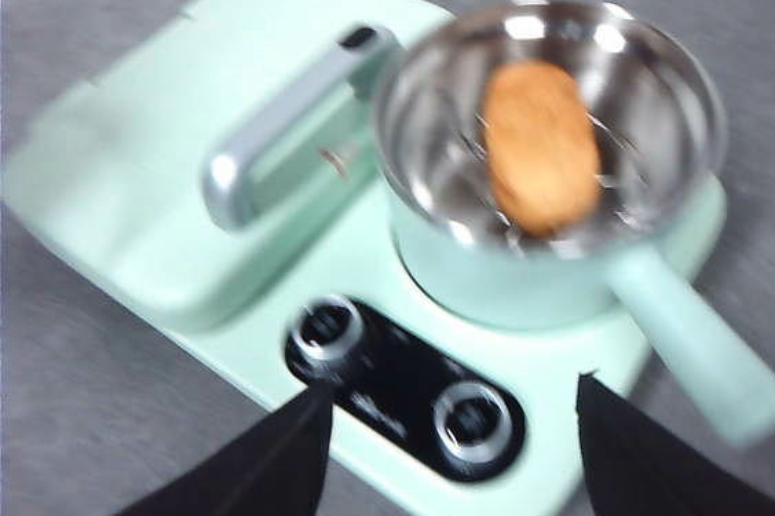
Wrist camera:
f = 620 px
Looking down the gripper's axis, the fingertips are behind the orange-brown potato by 0.169 m.
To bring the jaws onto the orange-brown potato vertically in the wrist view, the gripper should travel 0.012 m up.
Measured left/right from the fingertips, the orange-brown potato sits 0.040 m right.
